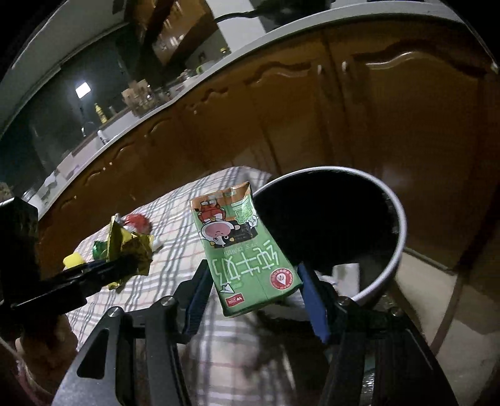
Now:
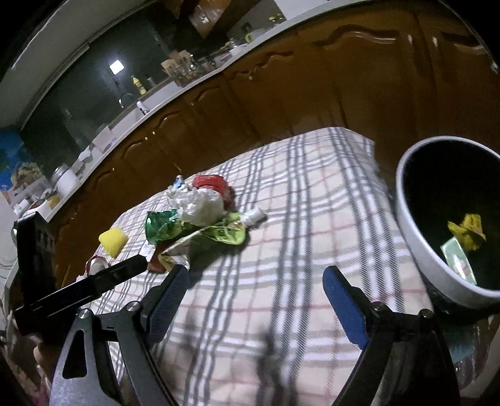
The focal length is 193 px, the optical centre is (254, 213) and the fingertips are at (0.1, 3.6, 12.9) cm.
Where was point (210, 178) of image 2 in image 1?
[135, 217]
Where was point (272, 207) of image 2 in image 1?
[168, 238]
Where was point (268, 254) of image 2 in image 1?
[157, 270]
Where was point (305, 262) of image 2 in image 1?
[174, 275]
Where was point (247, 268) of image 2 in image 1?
[146, 279]
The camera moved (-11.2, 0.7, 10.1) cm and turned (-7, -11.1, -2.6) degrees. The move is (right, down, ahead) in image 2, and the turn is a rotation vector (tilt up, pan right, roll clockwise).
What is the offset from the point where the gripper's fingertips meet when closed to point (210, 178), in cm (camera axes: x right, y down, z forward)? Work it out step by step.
Same point in image 1: (135, 217)
Lens distortion: too large to triangulate
Depth by eye ≈ 29.0 cm
Right of the camera ≈ -6.9 cm
Down from the camera ≈ -5.4 cm
From the fingertips = (right, down, depth) - fingertips = (-6.9, -5.4, 29.0) - (0.1, 3.6, 12.9) = (-7.0, -9.0, 16.1) cm
Is that point where the fingertips would close? no
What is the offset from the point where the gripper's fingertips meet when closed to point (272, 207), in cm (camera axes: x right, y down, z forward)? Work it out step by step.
Same point in image 1: (168, 238)
Lens distortion: too large to triangulate
Depth by eye ≈ 24.4 cm
Right of the camera = (x - centre x) × depth / focal length = (272 - 254) × 24.4 / 193 = 2.3 cm
Down from the camera = (y - centre y) × depth / focal length = (207 - 213) × 24.4 / 193 = -0.8 cm
From the fingertips = (right, down, depth) - fingertips = (2.3, -0.8, 24.4) - (0.1, 3.6, 12.9) = (2.2, -4.4, 11.5) cm
Is that point where the fingertips would close? no
